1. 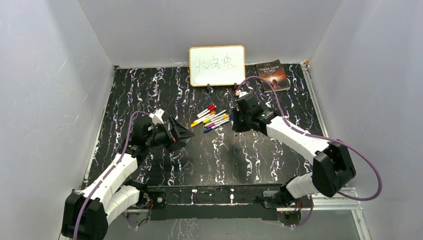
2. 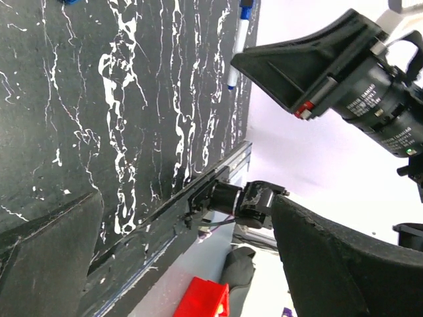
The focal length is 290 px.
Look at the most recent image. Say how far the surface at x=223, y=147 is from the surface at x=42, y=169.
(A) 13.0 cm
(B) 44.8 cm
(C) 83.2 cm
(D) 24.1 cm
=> B
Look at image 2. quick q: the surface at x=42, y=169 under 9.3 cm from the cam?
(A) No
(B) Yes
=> A
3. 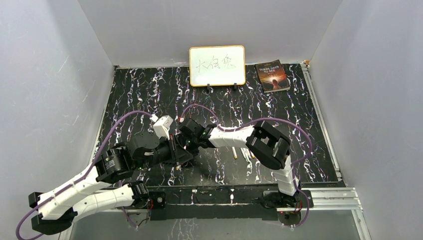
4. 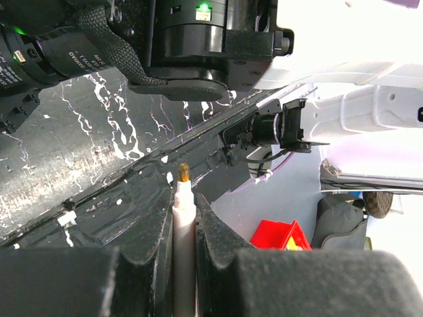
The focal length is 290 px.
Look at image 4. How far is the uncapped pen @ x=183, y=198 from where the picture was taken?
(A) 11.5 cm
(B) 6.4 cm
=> A
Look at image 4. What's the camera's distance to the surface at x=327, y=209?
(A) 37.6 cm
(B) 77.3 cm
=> B
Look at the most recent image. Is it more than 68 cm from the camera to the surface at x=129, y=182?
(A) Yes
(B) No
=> B
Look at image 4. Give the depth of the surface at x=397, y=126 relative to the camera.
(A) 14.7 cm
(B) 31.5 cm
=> B
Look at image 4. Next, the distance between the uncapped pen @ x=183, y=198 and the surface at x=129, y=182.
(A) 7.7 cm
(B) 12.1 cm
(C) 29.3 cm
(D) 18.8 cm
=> C
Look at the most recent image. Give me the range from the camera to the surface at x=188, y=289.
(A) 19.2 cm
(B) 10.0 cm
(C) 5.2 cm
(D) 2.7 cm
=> B
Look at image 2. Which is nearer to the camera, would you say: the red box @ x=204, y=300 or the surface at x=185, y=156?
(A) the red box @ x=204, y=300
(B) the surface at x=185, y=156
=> B
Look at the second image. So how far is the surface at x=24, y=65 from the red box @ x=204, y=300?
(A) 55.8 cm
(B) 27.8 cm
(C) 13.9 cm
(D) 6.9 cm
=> A
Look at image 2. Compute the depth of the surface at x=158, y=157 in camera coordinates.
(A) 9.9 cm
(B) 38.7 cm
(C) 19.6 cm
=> B
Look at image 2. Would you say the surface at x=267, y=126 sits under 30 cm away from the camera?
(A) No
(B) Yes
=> A
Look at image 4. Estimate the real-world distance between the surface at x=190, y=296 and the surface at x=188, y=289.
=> 0.3 cm.
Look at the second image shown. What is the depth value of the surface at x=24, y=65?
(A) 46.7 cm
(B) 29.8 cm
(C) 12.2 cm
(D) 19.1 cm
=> D
